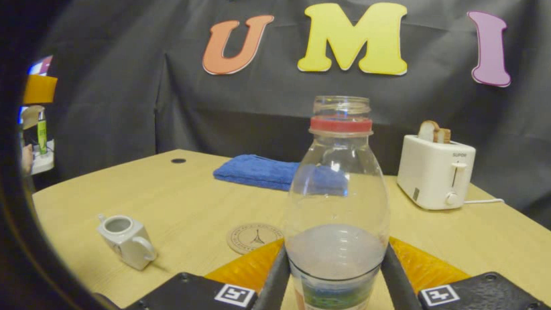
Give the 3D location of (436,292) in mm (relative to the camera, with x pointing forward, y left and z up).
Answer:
(51, -56, -66)

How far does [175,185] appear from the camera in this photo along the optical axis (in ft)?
1.650

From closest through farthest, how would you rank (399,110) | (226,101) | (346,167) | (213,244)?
(346,167) → (213,244) → (399,110) → (226,101)

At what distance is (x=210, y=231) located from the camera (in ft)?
1.010

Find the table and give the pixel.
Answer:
(511, 240)

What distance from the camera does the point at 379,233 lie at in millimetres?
96

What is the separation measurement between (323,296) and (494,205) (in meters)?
0.508

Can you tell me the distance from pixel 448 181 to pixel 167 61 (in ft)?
4.410

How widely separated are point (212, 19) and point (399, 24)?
2.868ft

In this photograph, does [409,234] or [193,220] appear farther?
[193,220]

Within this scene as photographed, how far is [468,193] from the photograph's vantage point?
39.5 centimetres

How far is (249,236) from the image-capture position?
29.3cm

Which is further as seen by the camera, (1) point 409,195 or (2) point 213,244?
(1) point 409,195

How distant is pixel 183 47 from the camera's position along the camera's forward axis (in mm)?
944

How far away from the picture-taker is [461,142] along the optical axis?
0.456m

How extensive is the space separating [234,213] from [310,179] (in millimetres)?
303

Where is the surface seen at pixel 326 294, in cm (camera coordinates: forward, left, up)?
(10.0, -2.2, -9.3)

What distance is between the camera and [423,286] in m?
0.063

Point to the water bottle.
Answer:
[336,213]
